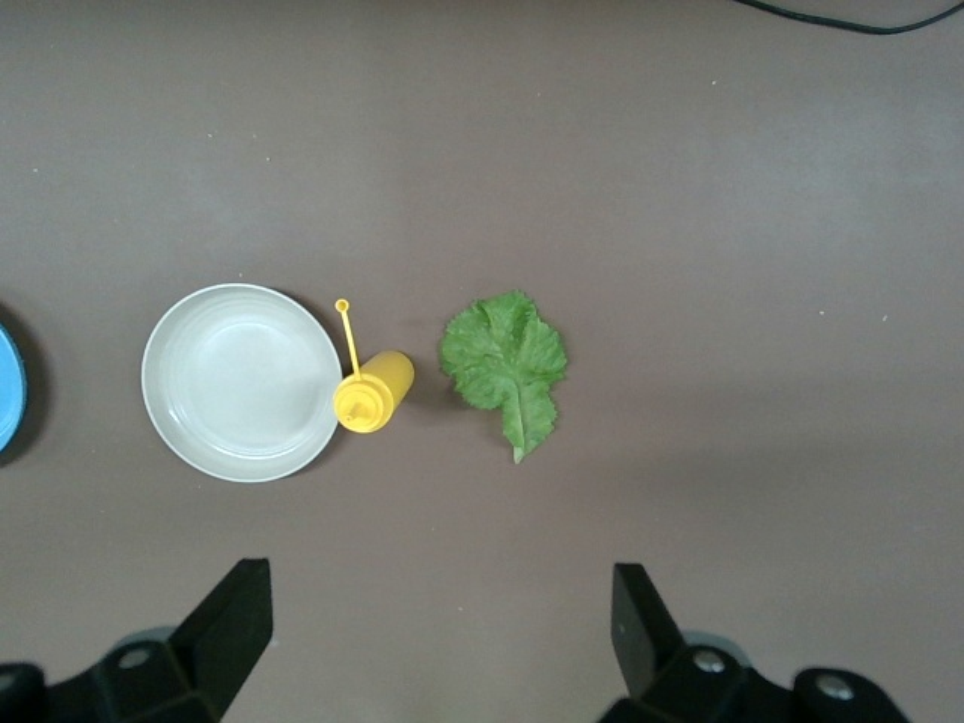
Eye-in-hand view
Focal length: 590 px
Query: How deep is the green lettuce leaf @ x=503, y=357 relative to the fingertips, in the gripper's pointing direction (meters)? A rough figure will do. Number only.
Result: 0.41
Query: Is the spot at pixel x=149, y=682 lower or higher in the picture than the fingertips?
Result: Lower.
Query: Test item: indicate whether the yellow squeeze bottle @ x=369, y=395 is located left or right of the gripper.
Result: left
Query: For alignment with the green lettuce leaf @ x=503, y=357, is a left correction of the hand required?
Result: No.
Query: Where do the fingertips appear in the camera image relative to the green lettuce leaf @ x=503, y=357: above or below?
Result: Below.
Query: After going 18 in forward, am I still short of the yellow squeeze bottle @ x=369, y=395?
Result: No.
